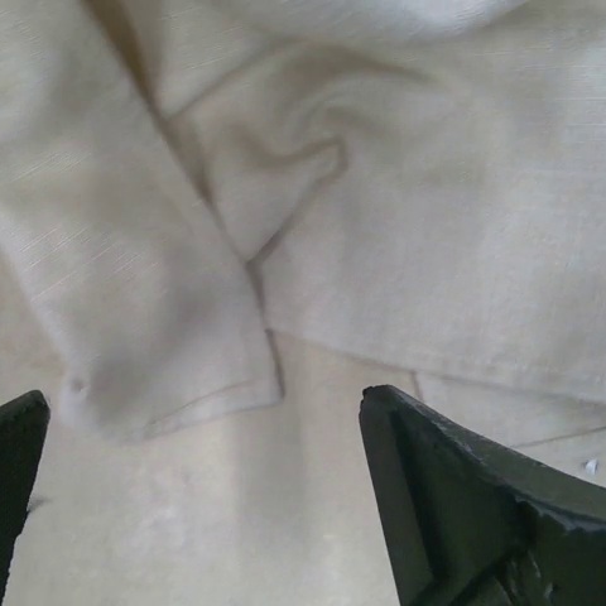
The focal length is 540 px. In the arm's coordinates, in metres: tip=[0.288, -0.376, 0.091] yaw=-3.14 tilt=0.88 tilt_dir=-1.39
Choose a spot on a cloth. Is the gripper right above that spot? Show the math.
Cloth: at (379, 177)
Going straight down, the gripper lands at: (260, 374)
Offset right in the image: about 0.048 m
Offset up in the image: about 0.080 m
Image right, in the arm's axes = (cos(yaw), sin(yaw)) = (cos(-3.14), sin(-3.14)) = (-1.000, -0.002)
Image up, in the arm's axes = (-sin(yaw), cos(yaw)) = (0.002, -1.000)
Move = offset right * image right + offset up * image up = 0.048 * (-1.000, -0.002) + 0.080 * (0.002, -1.000) = (-0.048, -0.080) m
Goal = tip + move = (0.288, -0.376) + (-0.048, -0.080) = (0.240, -0.456) m
Distance to move = sqrt((-0.048)^2 + (-0.080)^2) = 0.093 m
Lined up (within 0.02 m)? 0.093 >= 0.02, so no
